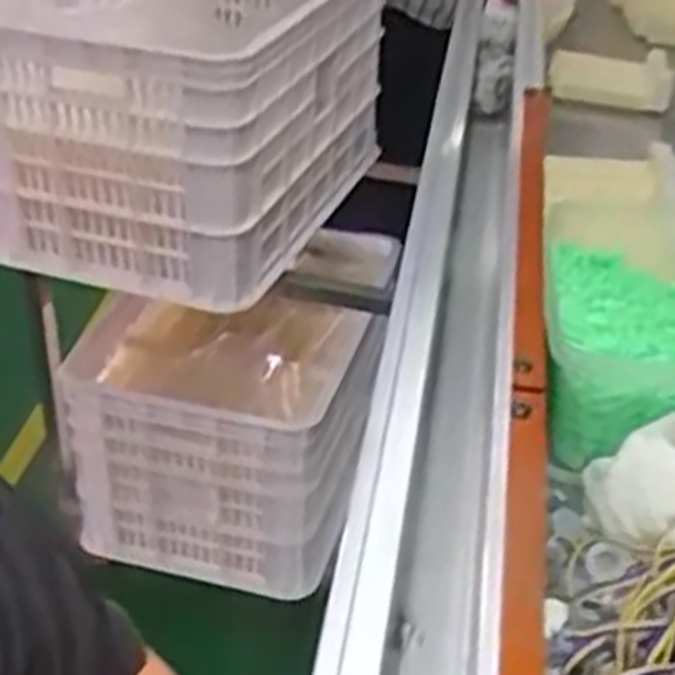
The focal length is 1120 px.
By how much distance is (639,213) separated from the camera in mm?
1099

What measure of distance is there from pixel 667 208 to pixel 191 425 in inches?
27.12

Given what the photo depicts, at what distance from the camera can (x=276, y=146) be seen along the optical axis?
1327 millimetres

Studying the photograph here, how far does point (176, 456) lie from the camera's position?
1.510 metres

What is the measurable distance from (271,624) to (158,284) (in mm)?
641

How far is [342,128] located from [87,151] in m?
0.398

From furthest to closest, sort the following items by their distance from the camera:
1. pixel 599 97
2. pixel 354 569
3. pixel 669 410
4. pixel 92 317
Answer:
1. pixel 92 317
2. pixel 599 97
3. pixel 669 410
4. pixel 354 569

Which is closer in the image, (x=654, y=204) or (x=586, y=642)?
(x=586, y=642)

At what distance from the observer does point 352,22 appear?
1418 mm

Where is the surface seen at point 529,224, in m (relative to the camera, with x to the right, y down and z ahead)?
(0.142, -0.084, 0.836)

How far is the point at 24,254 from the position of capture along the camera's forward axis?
1345mm

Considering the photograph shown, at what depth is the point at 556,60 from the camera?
1.520 m

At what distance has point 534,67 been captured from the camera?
1223 mm

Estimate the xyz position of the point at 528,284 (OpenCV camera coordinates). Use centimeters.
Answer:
(13.5, -3.8, 79.7)

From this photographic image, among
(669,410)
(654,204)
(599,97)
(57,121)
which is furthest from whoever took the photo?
(599,97)

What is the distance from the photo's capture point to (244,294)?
4.317 feet

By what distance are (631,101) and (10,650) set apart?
4.302ft

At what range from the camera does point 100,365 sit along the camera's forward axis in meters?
1.637

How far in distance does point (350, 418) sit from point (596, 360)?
0.787 m

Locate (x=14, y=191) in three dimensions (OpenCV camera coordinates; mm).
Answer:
(-378, -170, 1306)

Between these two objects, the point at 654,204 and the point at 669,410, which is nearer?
the point at 669,410

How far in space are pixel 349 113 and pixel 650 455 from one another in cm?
90.3
